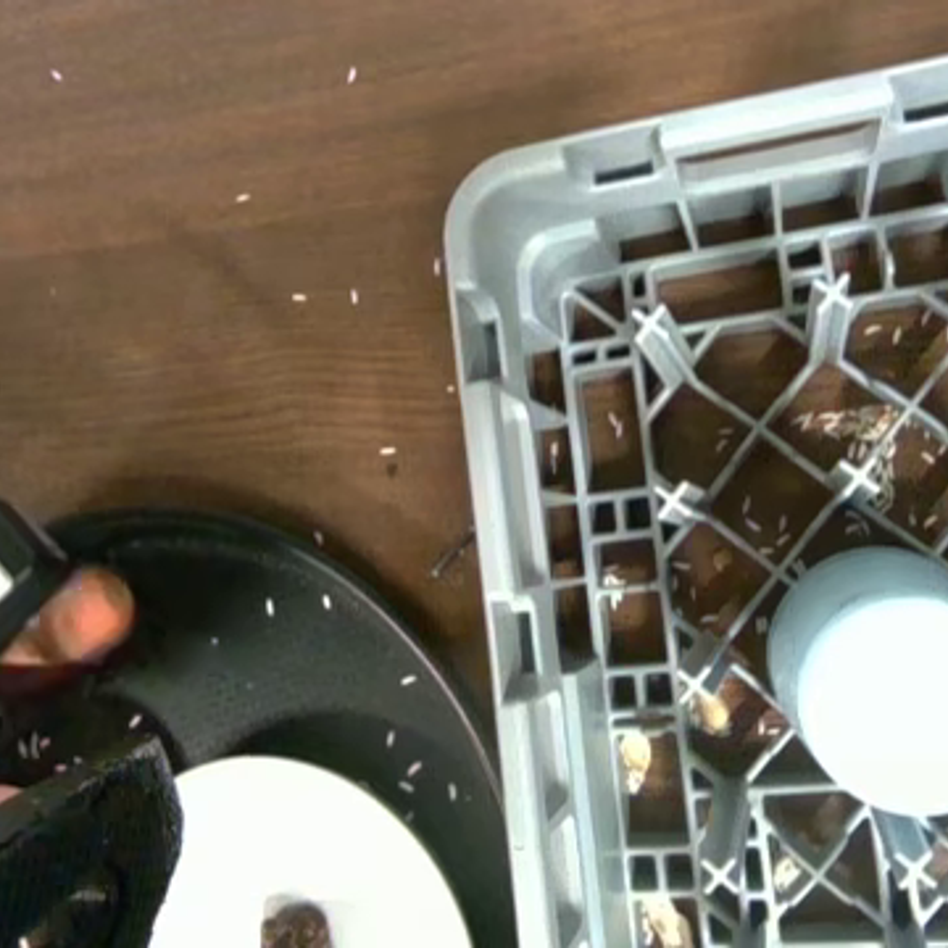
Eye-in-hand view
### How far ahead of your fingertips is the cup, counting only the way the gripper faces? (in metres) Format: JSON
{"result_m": 0.103}

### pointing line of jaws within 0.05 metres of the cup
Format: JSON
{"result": false}

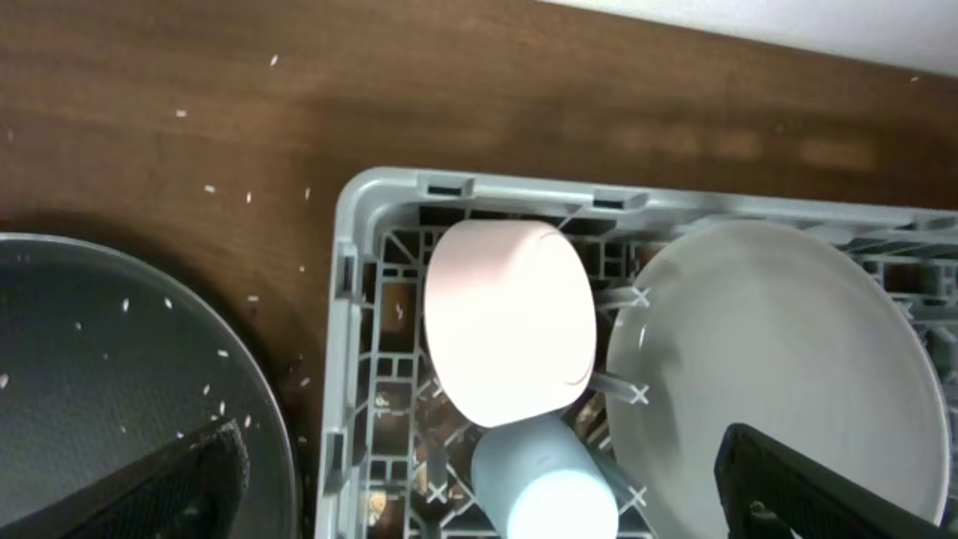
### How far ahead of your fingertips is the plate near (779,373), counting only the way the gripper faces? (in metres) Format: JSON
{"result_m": 0.118}

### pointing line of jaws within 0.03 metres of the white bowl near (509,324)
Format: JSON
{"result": false}

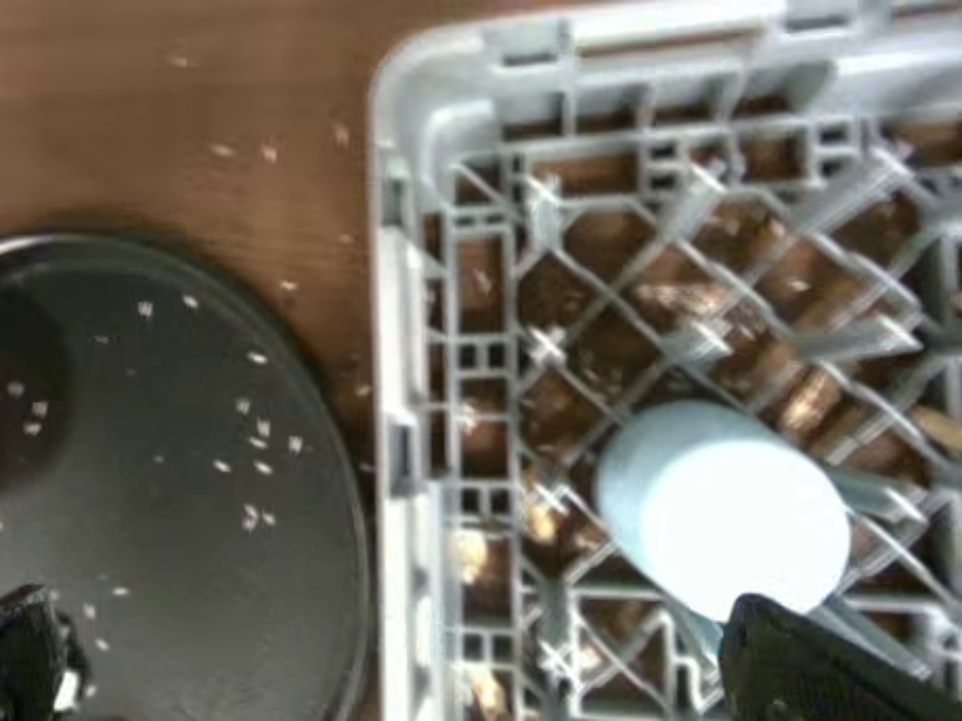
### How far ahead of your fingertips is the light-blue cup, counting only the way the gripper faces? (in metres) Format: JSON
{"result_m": 0.097}

